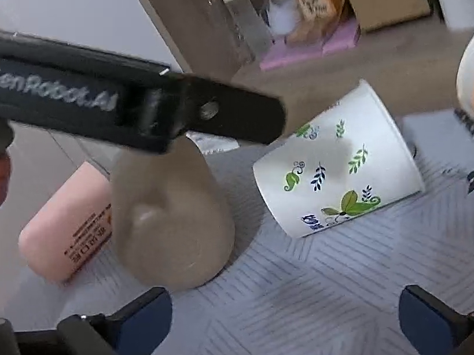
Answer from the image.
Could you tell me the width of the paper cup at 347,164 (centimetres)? 8.0 cm
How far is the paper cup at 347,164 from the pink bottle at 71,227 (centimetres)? 23.7 cm
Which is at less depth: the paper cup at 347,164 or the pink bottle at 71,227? The paper cup
